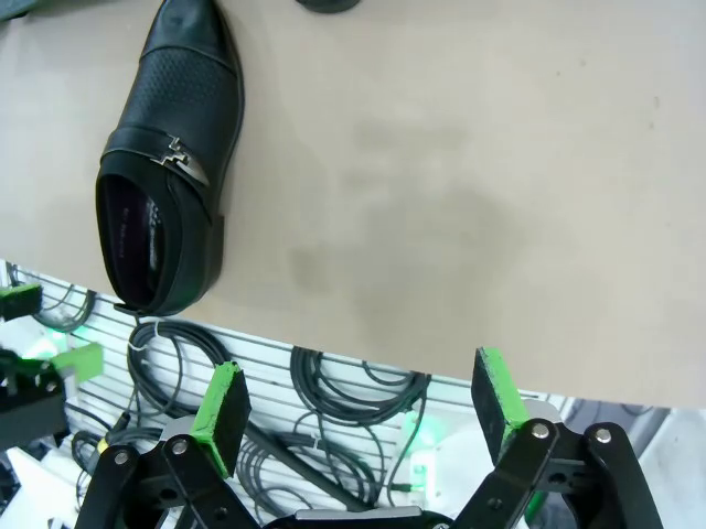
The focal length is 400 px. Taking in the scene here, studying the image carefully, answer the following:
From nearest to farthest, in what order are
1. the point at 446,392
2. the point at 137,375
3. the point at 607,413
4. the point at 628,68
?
the point at 628,68 < the point at 446,392 < the point at 137,375 < the point at 607,413

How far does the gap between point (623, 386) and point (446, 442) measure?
0.872 feet

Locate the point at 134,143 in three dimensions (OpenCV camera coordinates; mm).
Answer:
(-148, -89, 231)

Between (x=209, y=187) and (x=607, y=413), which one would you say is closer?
(x=209, y=187)

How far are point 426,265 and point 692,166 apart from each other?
0.271m

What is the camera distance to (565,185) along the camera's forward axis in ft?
0.934

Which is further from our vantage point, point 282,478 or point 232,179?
point 282,478

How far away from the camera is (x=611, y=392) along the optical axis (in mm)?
331

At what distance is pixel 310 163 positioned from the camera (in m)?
0.307

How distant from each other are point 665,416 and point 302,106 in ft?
5.766

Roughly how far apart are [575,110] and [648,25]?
0.408ft

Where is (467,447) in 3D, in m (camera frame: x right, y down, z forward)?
(0.154, 0.235, 0.496)

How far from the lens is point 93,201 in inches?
13.44

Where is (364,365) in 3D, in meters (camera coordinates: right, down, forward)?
(0.013, 0.115, 0.503)

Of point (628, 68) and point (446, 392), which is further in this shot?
point (446, 392)

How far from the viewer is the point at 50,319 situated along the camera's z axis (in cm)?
56.1

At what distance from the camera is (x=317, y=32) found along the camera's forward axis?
10.80 inches

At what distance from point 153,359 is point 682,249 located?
69.2cm

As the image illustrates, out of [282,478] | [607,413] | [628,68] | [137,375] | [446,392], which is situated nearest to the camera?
[628,68]

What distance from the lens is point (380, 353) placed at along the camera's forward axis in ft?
1.145

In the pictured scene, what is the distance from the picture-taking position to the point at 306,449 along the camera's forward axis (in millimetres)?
565

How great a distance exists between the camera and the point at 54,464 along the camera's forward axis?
0.681 meters

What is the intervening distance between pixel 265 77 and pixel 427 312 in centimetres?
23.6
